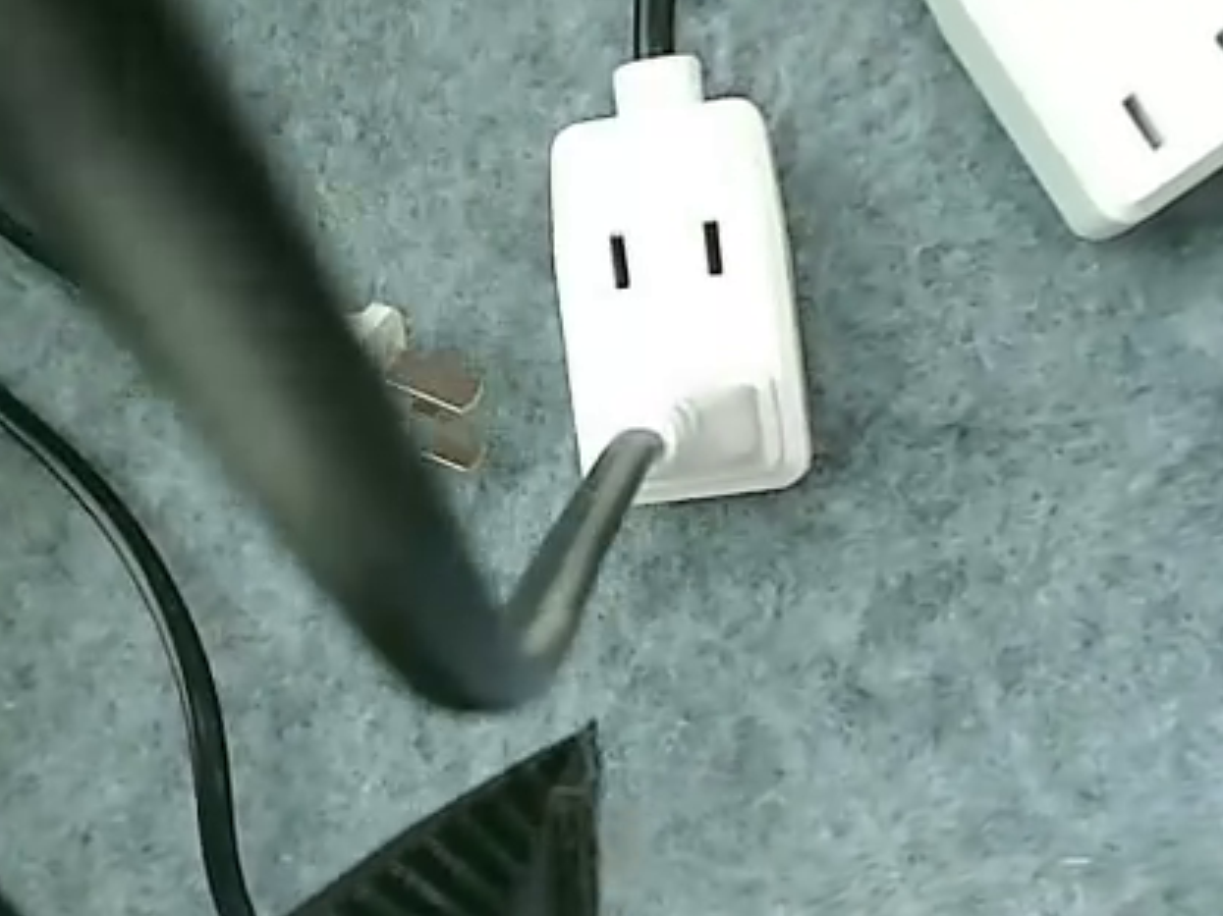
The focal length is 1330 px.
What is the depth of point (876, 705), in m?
0.19
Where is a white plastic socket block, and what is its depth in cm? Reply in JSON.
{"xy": [1121, 19], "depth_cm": 14.9}
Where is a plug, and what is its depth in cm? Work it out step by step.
Pixel: (676, 284)
Edges: (648, 61), (700, 497)
Size in pixels = sqrt((700 - 648)**2 + (497 - 61)**2) = 439 px
True size ~ 5.6 cm
Distance from the camera = focal length * true size / size in pixels = 1330 * 5.6 / 439 = 17.0 cm
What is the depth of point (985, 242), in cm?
17.5
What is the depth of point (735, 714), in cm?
19.5
